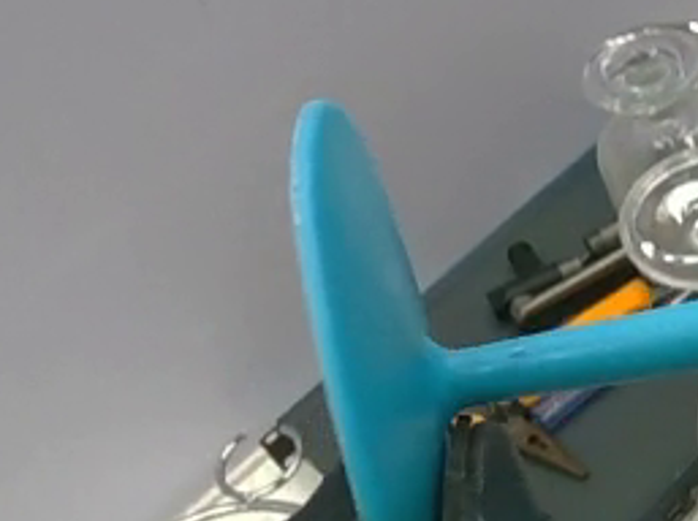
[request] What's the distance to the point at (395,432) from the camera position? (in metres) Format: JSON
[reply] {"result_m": 0.112}
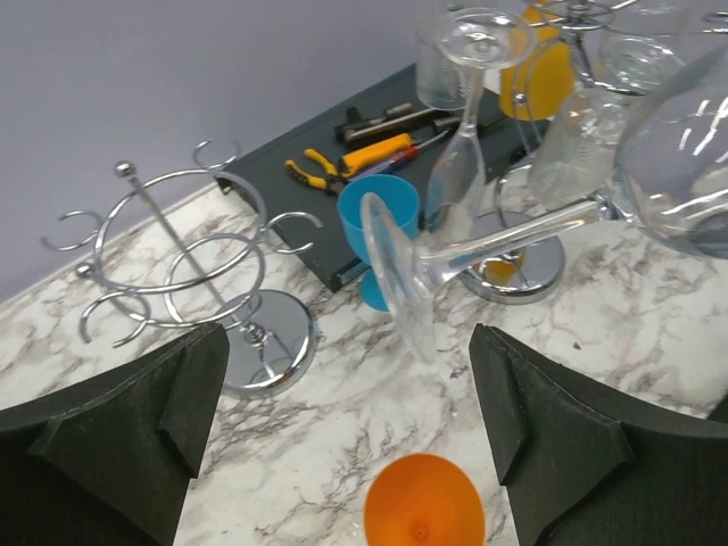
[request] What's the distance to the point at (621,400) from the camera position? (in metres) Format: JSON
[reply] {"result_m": 0.083}
